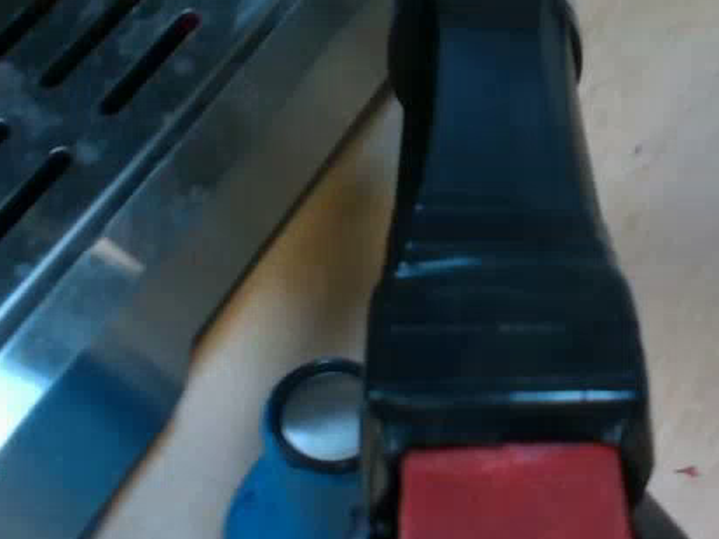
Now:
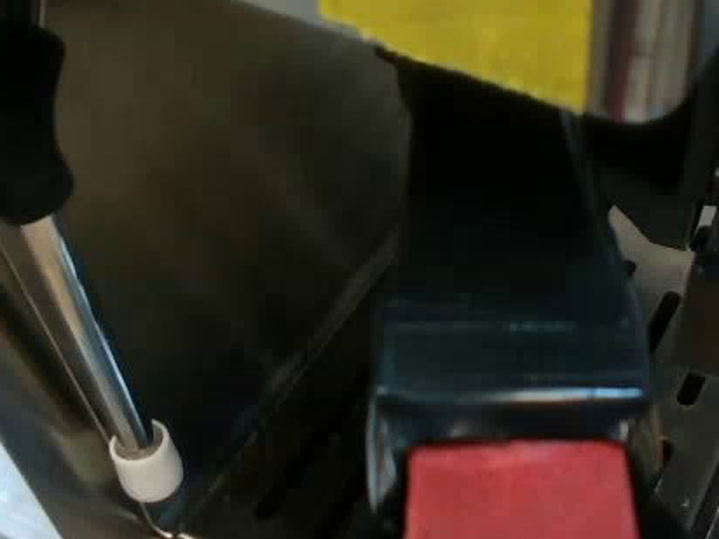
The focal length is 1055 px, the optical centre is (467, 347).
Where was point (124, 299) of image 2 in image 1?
out of view
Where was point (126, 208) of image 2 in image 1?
out of view
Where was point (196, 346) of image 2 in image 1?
out of view
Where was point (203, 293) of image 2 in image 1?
out of view
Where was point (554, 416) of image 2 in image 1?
moved
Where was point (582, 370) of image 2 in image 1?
moved
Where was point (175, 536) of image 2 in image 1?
out of view
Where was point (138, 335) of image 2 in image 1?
out of view
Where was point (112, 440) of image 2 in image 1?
out of view
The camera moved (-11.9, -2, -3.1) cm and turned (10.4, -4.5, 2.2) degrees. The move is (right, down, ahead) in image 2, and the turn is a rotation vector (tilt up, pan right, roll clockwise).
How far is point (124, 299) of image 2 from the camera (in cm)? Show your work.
In image 1: out of view, so can't triangulate
Estimated depth: about 20.9 cm
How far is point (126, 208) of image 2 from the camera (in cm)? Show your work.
In image 1: out of view, so can't triangulate
Estimated depth: about 20.0 cm
